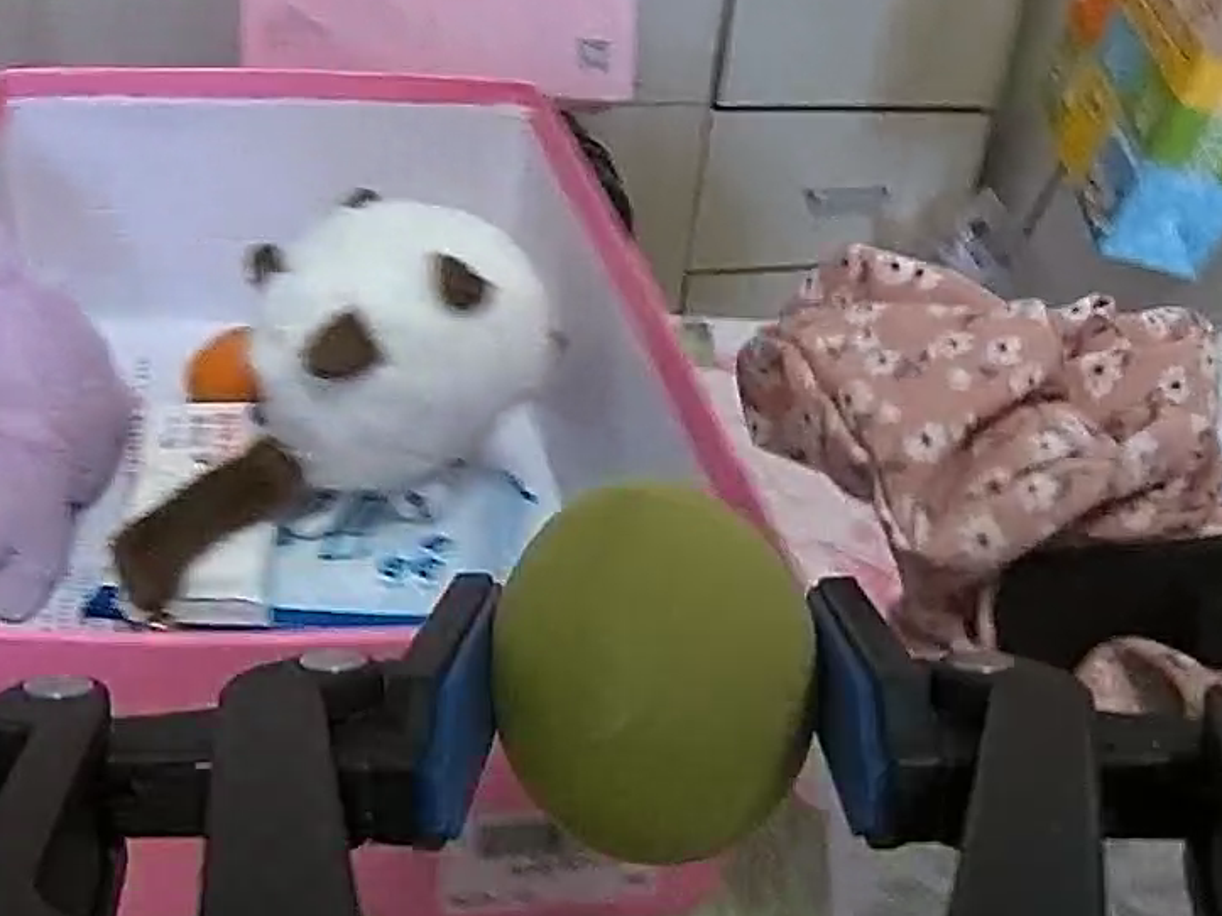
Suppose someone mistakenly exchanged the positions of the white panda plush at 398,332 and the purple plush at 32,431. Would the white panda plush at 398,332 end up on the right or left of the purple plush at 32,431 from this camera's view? Left.
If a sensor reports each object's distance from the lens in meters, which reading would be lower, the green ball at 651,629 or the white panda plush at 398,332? The green ball.
